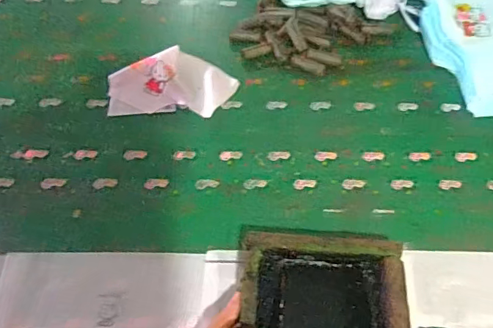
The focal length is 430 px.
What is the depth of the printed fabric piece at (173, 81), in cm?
73.9
